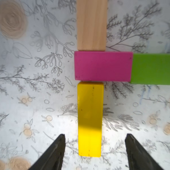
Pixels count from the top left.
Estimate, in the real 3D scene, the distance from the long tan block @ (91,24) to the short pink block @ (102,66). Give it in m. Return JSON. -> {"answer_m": 0.04}
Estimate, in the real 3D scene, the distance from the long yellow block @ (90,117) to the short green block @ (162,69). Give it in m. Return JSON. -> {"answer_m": 0.09}
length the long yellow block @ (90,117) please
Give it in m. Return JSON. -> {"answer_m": 0.09}
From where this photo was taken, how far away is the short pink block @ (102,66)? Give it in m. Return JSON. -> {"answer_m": 0.10}
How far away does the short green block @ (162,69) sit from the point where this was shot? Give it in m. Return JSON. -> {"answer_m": 0.10}
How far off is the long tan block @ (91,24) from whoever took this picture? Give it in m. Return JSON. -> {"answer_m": 0.09}
